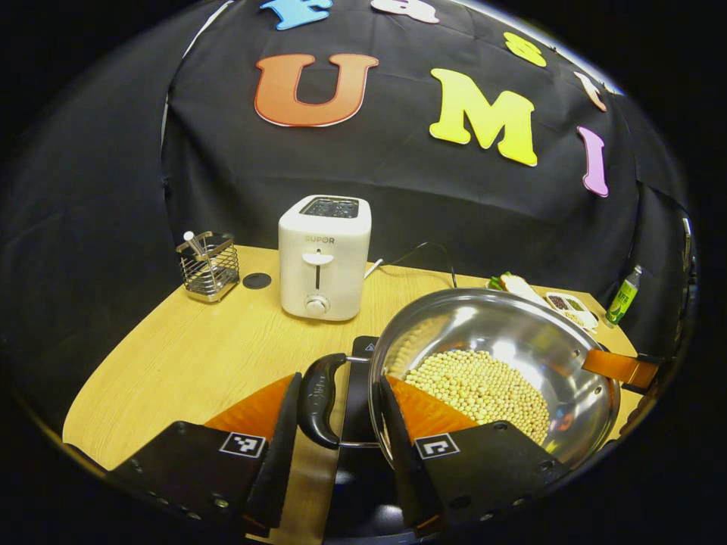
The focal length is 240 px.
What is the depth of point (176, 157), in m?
0.415
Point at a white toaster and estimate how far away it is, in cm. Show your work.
Pixel: (324, 225)
Edges: (279, 253), (366, 261)
Apparent size = √((366 - 279)² + (261 - 253)²) = 87 px
Real size ≈ 10.7 cm
Distance = focal length × real size / apparent size = 240 × 10.7 / 87 = 29.5 cm
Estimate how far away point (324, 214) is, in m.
0.311
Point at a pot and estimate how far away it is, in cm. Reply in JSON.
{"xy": [462, 319], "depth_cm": 23.3}
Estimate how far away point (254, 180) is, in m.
0.496
